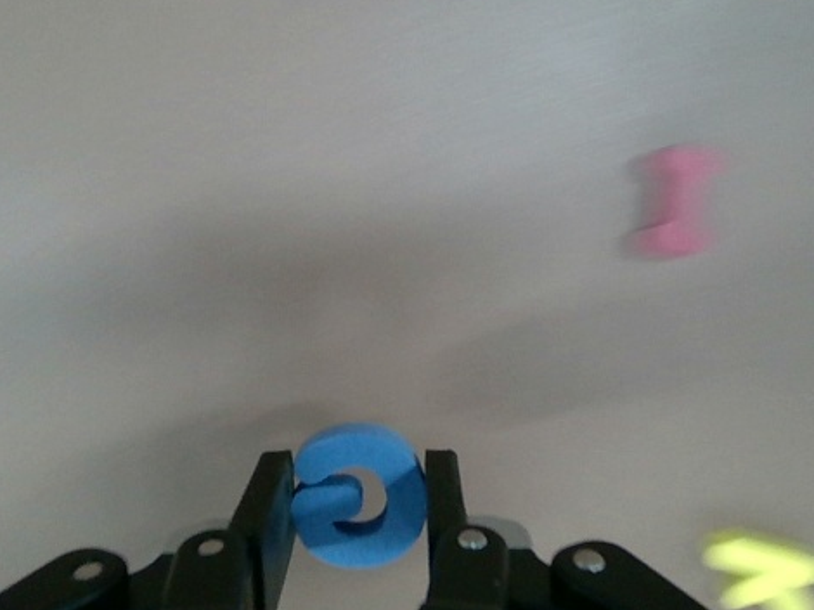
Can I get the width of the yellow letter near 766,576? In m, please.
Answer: 0.022 meters
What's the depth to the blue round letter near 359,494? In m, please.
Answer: Its depth is about 0.153 meters.
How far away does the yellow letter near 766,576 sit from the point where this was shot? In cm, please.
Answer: Estimated at 20.8 centimeters.
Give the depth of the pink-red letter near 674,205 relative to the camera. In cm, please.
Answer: Approximately 20.4 centimeters.
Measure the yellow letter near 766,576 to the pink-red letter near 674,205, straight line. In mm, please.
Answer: Around 120 millimeters.
